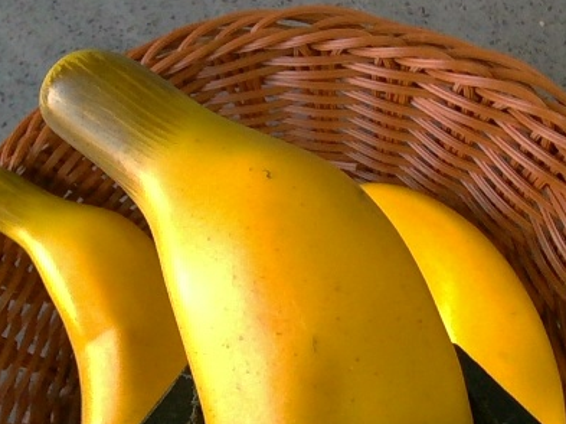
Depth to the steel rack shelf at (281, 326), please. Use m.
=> I don't see the steel rack shelf anywhere in the frame.
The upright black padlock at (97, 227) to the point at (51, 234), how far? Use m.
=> This photo doesn't show any upright black padlock.
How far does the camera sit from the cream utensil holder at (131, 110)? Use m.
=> I don't see the cream utensil holder anywhere in the frame.
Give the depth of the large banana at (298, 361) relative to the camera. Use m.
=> Relative to the camera, the large banana at (298, 361) sits at a depth of 0.069 m.
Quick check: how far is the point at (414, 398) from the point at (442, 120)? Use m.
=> Measured in 3D, the distance from the point at (414, 398) to the point at (442, 120) is 0.130 m.
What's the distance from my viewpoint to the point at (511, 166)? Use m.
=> The point at (511, 166) has a depth from the camera of 0.177 m.
